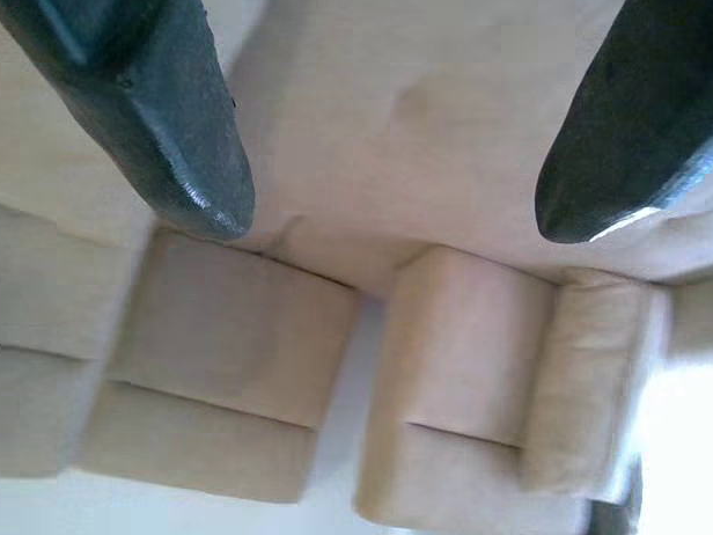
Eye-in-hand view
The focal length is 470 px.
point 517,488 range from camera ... 0.91 m
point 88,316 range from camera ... 0.86 m
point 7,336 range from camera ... 0.84 m
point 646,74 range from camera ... 0.07 m
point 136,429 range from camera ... 0.96 m
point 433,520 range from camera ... 0.86 m
